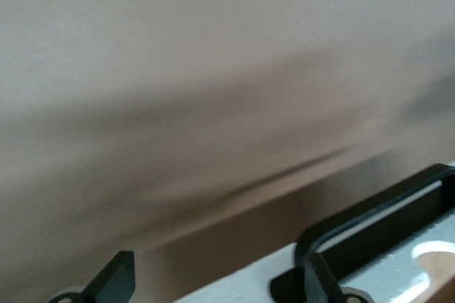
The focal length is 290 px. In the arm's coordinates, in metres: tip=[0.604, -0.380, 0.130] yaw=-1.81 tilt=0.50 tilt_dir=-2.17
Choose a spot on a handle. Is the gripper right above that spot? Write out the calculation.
Handle: pixel (379, 208)
Where the gripper would land: (163, 181)
Error right in the image ≈ 0.122 m
Error up in the image ≈ 0.004 m
Image right, in the arm's axes = (cos(yaw), sin(yaw)) = (cos(-1.81), sin(-1.81)) = (-0.237, -0.972)
Image up, in the arm's axes = (-sin(yaw), cos(yaw)) = (0.972, -0.237)
Move = error right * image right + error up * image up = 0.122 * (-0.237, -0.972) + 0.004 * (0.972, -0.237) = (-0.025, -0.120) m
Goal = tip + move = (0.604, -0.380) + (-0.025, -0.120) = (0.579, -0.500) m
Distance to move = sqrt((-0.025)^2 + (-0.120)^2) = 0.123 m
Lined up (within 0.02 m)? 0.123 >= 0.02, so no
